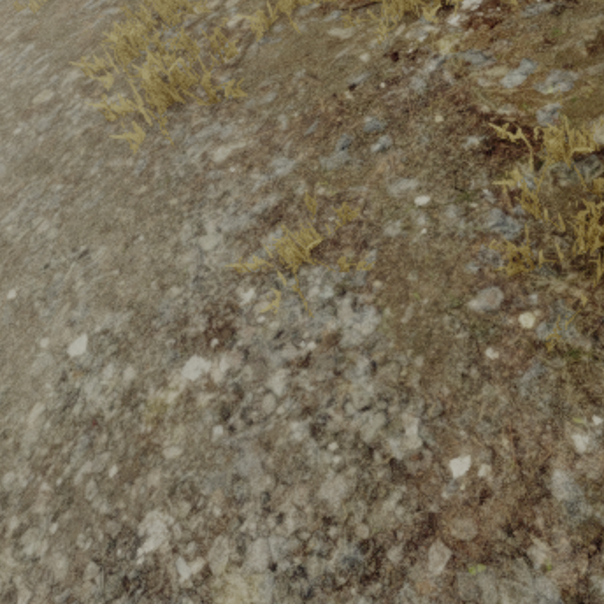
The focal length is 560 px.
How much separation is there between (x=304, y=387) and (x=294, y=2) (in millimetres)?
1872

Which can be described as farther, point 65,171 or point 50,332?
point 65,171

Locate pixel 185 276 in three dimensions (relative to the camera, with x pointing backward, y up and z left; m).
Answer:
(-1.80, 0.09, 0.36)

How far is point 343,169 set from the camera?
1742mm

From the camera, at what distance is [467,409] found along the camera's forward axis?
122 centimetres

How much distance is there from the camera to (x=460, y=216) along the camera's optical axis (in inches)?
57.5

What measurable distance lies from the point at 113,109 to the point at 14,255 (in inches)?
31.8

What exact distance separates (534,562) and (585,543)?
95 mm

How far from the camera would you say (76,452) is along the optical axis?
1636mm

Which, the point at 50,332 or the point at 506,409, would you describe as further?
the point at 50,332

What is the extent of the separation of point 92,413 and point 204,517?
51 cm

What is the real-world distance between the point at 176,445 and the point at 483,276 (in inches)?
34.4

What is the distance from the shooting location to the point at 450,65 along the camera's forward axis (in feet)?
5.81

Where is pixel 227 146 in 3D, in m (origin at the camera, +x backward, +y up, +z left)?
(-2.07, 0.59, 0.28)

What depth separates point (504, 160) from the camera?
1.49 m

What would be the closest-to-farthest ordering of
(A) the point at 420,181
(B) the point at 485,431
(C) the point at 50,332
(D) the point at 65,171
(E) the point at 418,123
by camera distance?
(B) the point at 485,431 < (A) the point at 420,181 < (E) the point at 418,123 < (C) the point at 50,332 < (D) the point at 65,171

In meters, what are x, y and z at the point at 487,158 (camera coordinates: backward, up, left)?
(-1.52, 0.41, -0.53)

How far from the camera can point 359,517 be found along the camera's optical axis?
1.22 meters

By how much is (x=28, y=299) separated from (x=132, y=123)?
2.57 feet

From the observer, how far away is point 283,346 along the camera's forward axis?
151cm

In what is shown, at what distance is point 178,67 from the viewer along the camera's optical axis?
2.39 metres

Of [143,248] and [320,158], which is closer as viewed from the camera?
[320,158]

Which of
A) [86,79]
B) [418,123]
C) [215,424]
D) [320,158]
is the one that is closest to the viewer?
[215,424]
